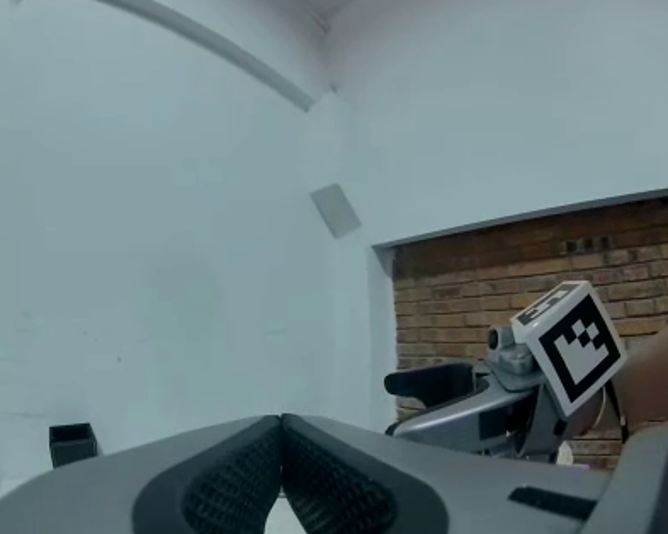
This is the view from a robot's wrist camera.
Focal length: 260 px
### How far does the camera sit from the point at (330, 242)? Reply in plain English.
1232 mm, roughly.

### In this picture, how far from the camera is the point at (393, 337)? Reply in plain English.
I'd estimate 1212 mm.

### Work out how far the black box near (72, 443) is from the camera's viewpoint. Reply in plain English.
That's 275 mm.

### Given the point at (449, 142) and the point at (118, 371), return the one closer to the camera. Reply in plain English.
Going with the point at (118, 371).

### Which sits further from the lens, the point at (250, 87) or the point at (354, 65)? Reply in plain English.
The farther one is the point at (354, 65).

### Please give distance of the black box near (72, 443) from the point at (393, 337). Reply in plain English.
About 1233 mm apart.

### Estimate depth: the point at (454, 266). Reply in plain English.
1150 mm from the camera.

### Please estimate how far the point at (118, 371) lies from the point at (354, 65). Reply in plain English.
Just about 2041 mm.

